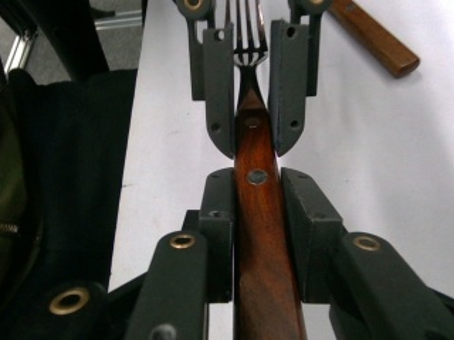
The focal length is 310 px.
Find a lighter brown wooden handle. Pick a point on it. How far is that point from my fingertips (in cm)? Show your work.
Where the fingertips would meet: pixel (249, 188), depth ≈ 11.2 cm
Lighter brown wooden handle: pixel (388, 48), depth ≈ 18.9 cm
Ahead = object depth - fingertip depth = 18.9 - 11.2 = 7.7 cm
Right of the fingertips ≈ 9.2 cm
Down from the fingertips ≈ -8.1 cm
Distance = √(ahead² + right² + down²) = √(7.7² + 9.2² + (-8.1)²) = 14.5 cm
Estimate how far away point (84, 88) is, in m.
0.29
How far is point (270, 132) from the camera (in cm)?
9.2
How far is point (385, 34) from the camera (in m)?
0.19
